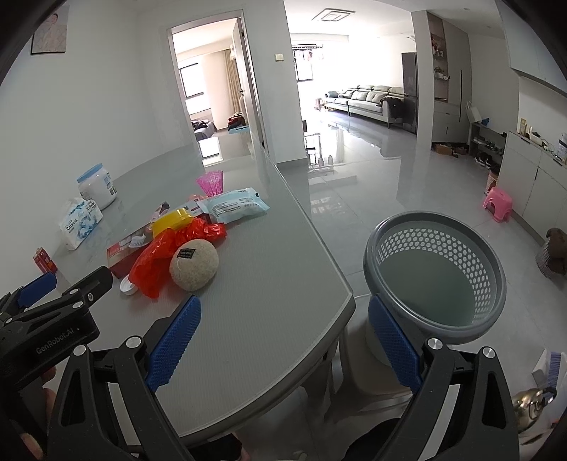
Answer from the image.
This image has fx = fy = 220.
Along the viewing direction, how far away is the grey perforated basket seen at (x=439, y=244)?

In this image, the depth of the grey perforated basket seen at (x=439, y=244) is roughly 37.6 centimetres.

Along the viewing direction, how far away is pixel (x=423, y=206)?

In this image, the depth of pixel (x=423, y=206) is roughly 160.3 centimetres.

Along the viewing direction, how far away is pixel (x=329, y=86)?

In this image, the depth of pixel (x=329, y=86) is roughly 536.9 centimetres.

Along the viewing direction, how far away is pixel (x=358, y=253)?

In this image, the depth of pixel (x=358, y=253) is roughly 131.7 centimetres.

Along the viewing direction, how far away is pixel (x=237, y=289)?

In this image, the depth of pixel (x=237, y=289) is roughly 27.0 centimetres.

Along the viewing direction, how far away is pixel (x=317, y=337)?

In this image, the depth of pixel (x=317, y=337) is roughly 20.9 centimetres.

